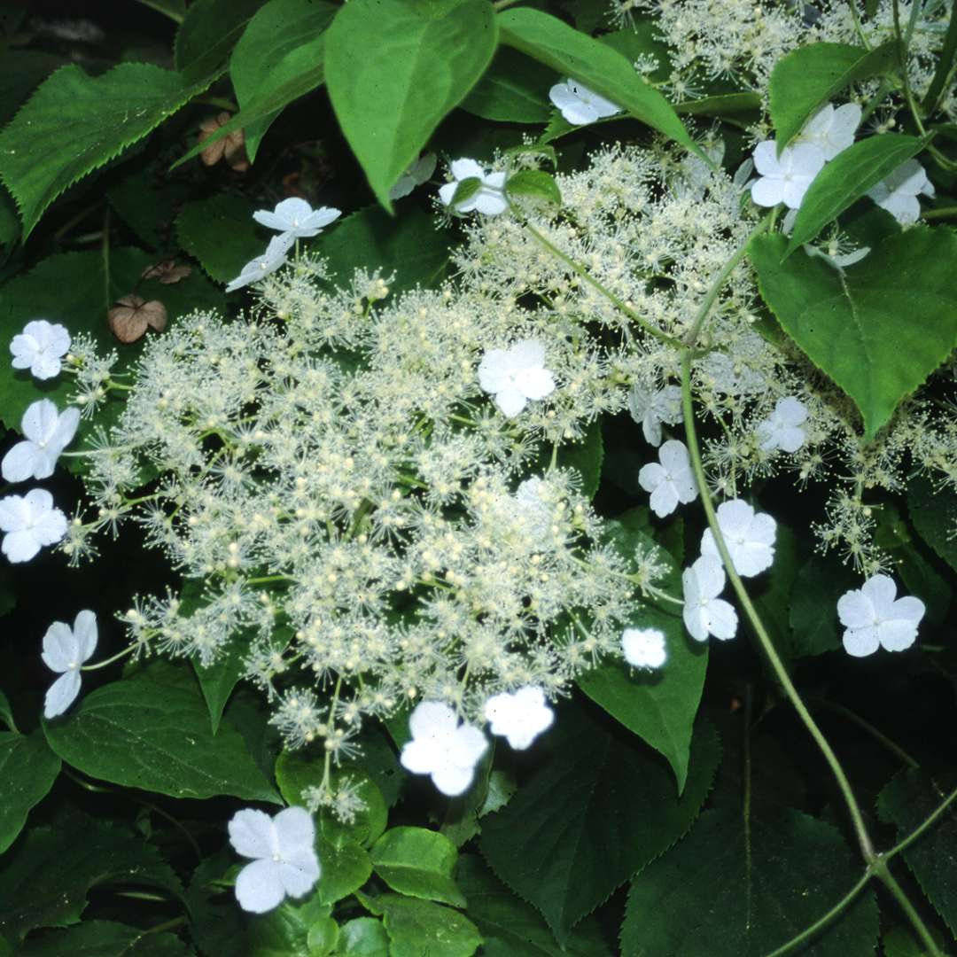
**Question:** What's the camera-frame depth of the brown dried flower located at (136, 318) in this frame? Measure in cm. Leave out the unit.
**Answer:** 52.6

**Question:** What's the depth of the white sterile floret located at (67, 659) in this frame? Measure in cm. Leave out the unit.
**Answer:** 47.6

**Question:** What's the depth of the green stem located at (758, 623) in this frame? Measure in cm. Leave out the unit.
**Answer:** 46.4

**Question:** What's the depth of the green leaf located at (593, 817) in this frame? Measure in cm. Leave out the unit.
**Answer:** 50.8

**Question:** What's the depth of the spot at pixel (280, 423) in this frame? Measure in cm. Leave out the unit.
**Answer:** 46.5

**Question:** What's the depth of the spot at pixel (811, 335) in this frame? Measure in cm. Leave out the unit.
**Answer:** 45.8

